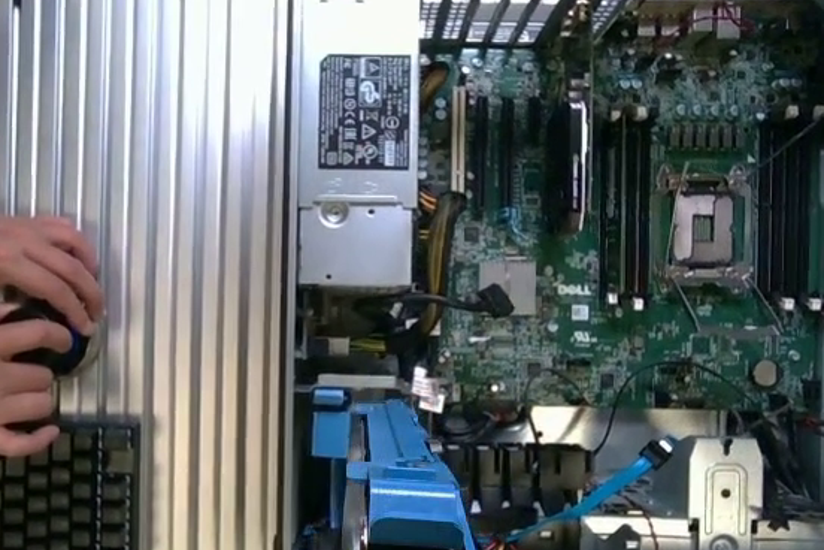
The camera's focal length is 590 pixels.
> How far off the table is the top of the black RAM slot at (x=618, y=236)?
Approximately 49 mm
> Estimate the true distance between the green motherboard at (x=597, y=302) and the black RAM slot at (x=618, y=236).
Approximately 55 mm
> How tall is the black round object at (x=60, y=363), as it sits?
Approximately 59 mm
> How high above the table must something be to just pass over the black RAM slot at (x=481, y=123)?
Approximately 29 mm
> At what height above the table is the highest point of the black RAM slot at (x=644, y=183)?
Approximately 27 mm
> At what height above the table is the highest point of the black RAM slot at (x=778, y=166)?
Approximately 19 mm
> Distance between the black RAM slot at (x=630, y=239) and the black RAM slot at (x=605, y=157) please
Approximately 68 mm
